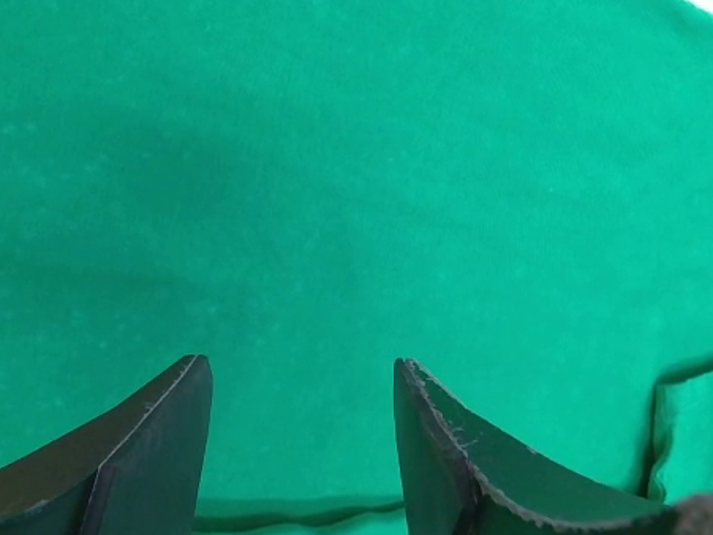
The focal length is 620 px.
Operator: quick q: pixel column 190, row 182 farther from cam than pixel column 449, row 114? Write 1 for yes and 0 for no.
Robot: 0
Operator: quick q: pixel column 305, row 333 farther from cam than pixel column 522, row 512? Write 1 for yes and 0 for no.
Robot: 1
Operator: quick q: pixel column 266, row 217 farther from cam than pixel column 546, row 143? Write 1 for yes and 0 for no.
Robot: 0
